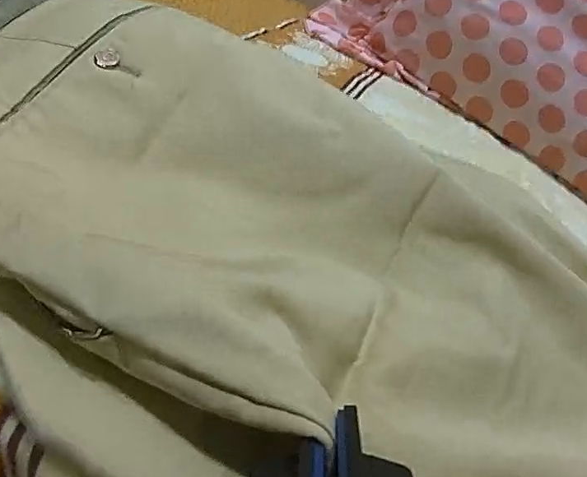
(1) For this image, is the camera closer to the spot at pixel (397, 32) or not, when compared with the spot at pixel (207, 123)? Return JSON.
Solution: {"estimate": false}
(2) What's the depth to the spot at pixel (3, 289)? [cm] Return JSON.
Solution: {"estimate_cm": 12.8}
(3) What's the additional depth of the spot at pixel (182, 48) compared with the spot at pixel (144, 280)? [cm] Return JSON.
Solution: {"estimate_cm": 9.8}
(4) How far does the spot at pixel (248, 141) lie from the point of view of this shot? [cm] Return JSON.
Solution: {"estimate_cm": 20.4}
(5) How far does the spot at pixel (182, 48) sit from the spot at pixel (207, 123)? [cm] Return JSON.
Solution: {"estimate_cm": 4.9}
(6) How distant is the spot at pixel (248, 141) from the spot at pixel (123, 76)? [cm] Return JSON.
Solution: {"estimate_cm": 6.3}
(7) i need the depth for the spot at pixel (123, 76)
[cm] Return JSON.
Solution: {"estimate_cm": 20.2}
